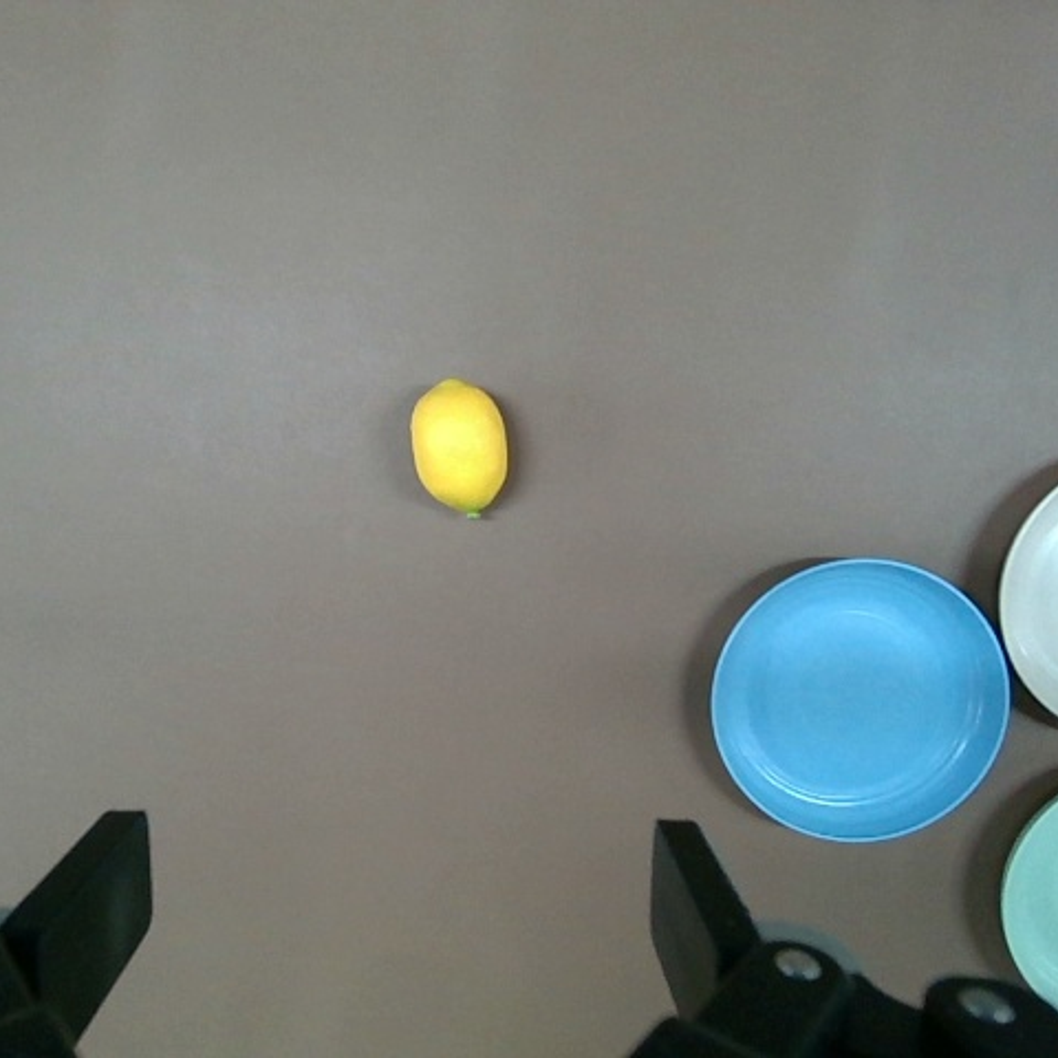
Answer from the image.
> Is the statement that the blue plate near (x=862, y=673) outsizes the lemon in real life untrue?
no
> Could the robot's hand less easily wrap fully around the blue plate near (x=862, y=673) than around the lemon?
yes
